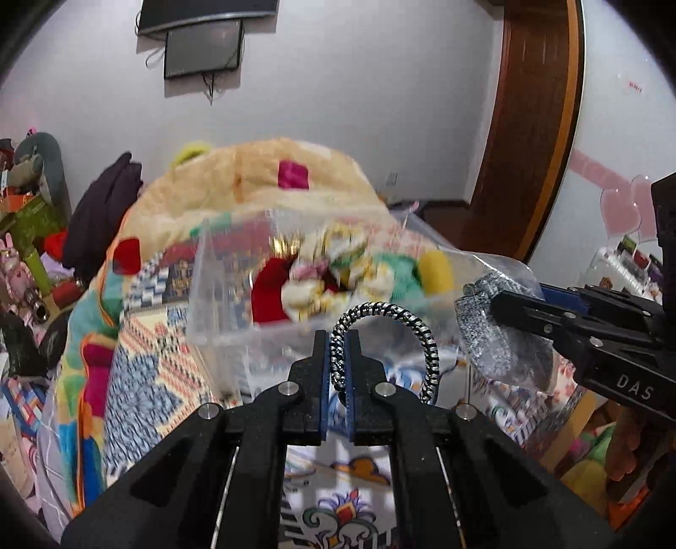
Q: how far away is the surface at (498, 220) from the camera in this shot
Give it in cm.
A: About 183.0 cm.
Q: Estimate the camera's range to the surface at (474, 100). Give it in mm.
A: About 1535 mm.
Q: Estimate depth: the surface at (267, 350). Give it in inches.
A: Somewhere near 6.2 in.
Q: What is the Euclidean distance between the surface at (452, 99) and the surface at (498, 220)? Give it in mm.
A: Approximately 1040 mm.
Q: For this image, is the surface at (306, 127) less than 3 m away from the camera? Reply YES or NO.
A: YES
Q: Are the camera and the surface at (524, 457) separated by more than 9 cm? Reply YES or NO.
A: NO
